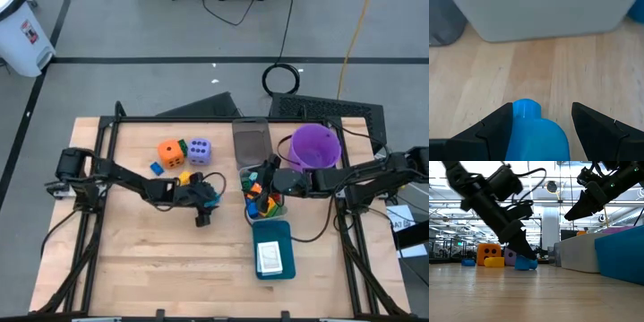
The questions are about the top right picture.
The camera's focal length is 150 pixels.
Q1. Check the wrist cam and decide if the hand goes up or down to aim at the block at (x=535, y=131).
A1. Down

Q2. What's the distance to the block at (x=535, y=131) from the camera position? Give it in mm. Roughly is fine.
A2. 100 millimetres

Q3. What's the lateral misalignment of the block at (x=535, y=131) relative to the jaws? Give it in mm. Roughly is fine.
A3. 5 millimetres left

